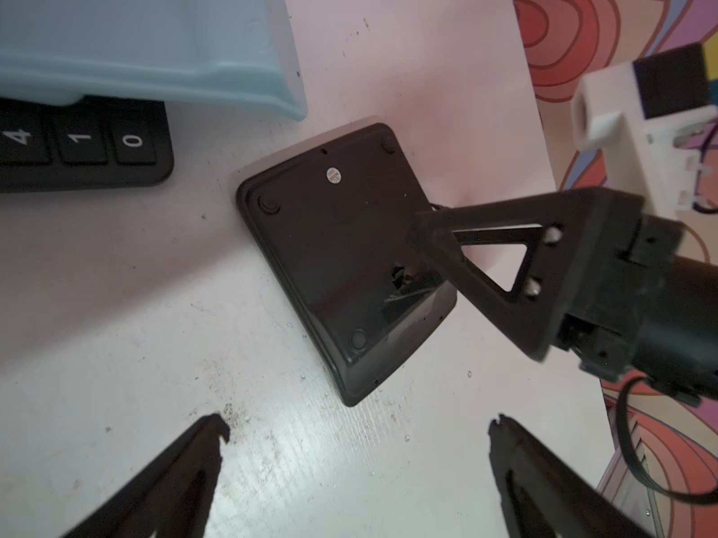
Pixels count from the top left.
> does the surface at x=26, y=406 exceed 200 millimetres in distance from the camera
no
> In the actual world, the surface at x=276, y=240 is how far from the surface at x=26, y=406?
roughly 119 millimetres
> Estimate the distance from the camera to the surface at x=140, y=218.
roughly 141 millimetres
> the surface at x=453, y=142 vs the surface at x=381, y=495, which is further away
the surface at x=453, y=142
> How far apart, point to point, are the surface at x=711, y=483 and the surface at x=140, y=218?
roughly 692 millimetres
